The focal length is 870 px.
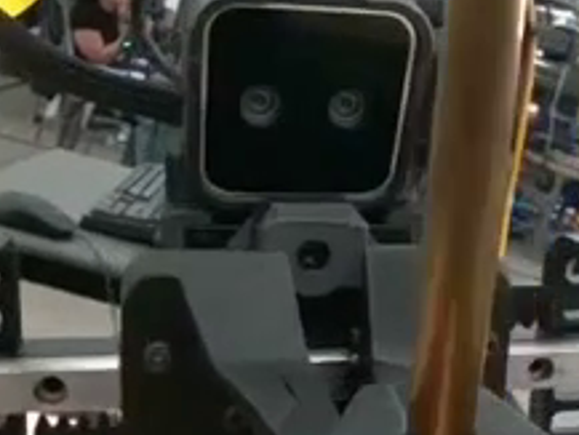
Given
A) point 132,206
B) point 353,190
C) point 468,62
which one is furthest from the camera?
point 132,206

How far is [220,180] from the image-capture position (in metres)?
0.193

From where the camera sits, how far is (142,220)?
46.95 inches

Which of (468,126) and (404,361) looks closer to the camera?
(468,126)

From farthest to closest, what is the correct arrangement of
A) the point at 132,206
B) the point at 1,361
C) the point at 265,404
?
1. the point at 132,206
2. the point at 1,361
3. the point at 265,404

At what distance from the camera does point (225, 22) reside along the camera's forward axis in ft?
0.577

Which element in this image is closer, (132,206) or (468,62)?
(468,62)

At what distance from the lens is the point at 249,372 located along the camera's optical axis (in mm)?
155

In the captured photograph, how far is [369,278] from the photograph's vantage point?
17.9 cm

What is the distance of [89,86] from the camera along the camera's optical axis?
0.203 metres

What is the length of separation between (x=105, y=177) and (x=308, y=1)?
1272 millimetres

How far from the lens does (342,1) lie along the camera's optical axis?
17.9cm

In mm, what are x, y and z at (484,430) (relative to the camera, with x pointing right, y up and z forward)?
(21, -23, 89)

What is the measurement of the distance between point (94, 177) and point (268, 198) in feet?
4.085

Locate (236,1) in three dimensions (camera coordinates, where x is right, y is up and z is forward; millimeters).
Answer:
(-10, 42, 175)

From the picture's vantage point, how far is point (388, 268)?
7.11 inches

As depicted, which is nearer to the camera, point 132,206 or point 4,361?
point 4,361

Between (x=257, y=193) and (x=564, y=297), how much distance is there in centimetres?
7.2

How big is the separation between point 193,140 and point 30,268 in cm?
97.6

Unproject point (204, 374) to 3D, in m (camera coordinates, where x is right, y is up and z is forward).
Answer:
(-0.016, -0.030, 0.162)

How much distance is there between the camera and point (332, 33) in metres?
0.181

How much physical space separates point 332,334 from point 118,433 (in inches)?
1.94
